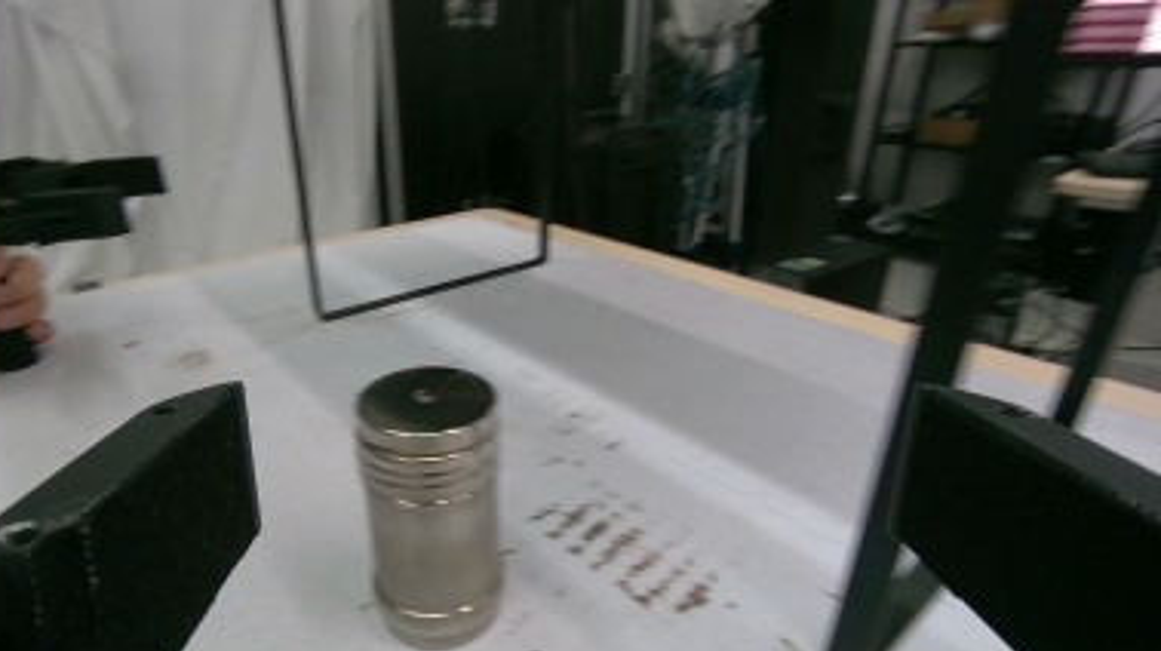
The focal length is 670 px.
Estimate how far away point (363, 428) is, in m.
0.18
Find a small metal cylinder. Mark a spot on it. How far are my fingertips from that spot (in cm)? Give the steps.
Where the fingertips would meet: pixel (562, 405), depth ≈ 11.2 cm
Small metal cylinder: pixel (425, 505), depth ≈ 17.9 cm
Ahead = object depth − fingertip depth = 17.9 − 11.2 = 6.7 cm
Right of the fingertips ≈ -3.1 cm
Down from the fingertips ≈ 3.1 cm
Straight-line distance = √(ahead² + right² + down²) = √(6.7² + (-3.1)² + 3.1²) = 8.0 cm
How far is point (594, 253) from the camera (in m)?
0.58
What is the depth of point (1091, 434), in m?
0.31
